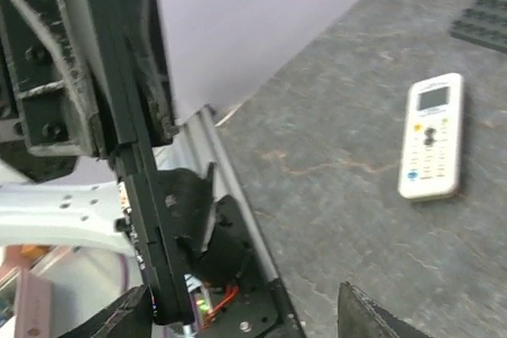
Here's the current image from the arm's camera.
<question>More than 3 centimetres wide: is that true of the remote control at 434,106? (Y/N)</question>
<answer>Y.</answer>
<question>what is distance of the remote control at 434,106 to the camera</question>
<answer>0.451 metres.</answer>
